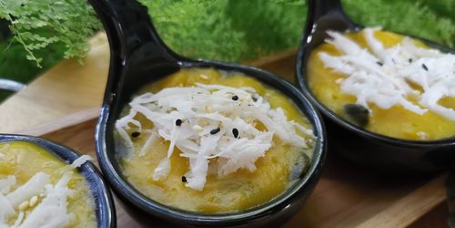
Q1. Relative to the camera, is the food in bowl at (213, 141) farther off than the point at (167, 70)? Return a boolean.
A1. false

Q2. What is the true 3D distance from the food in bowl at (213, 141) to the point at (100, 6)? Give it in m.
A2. 0.076 meters

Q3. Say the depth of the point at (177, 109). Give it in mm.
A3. 287 millimeters

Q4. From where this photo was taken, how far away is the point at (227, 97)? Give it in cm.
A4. 29.4 centimeters

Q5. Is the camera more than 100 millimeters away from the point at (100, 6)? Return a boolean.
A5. true

